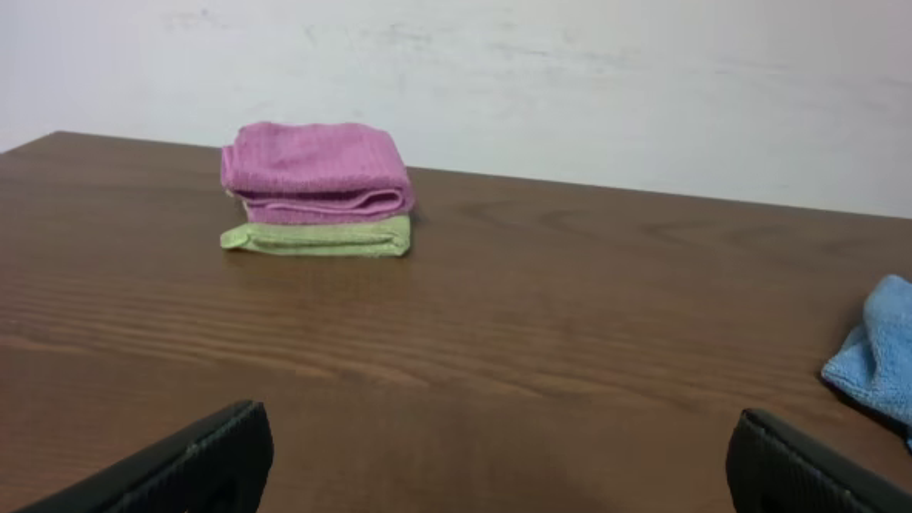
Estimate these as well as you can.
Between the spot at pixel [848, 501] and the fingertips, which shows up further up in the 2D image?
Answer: The fingertips
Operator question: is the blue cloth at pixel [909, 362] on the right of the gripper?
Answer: Yes
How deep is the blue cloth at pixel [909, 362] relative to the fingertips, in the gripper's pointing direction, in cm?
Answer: 20.4cm
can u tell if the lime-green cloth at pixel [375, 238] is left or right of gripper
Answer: Left
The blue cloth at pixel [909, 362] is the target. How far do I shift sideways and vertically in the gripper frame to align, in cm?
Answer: 28.5cm right and 14.6cm down
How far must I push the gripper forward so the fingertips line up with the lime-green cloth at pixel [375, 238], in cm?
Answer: 32.9cm
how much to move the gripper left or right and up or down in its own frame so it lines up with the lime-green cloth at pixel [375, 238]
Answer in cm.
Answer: 10.7cm left and 10.9cm down
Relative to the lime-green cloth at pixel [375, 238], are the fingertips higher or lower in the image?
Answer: Lower
